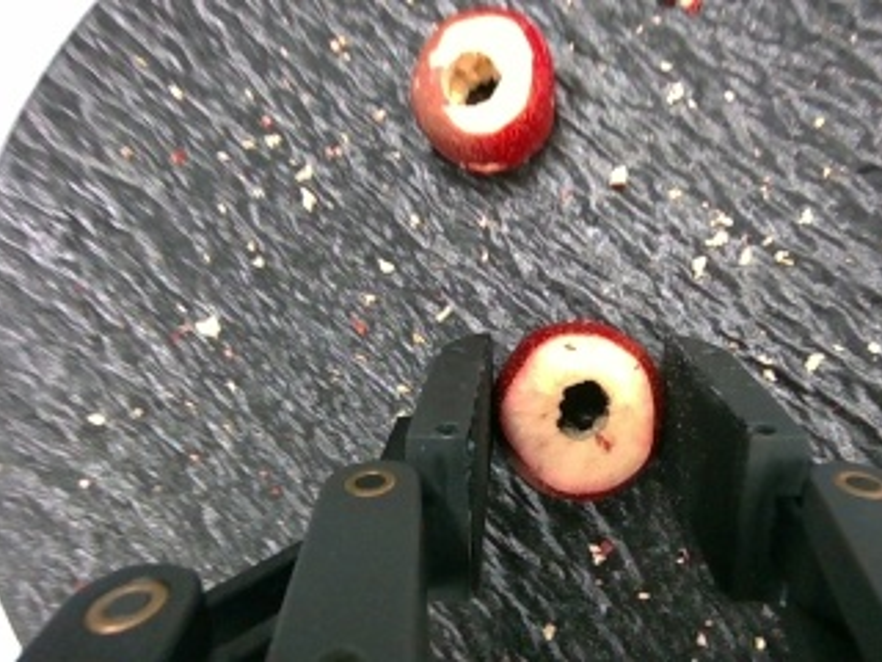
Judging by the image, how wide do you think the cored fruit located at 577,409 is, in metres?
Approximately 0.022 metres.
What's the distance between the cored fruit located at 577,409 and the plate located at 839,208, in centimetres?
approx 6.7 centimetres
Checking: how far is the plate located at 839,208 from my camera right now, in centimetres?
Approximately 11.2 centimetres.
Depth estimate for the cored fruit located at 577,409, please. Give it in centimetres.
Estimated at 8.8 centimetres.
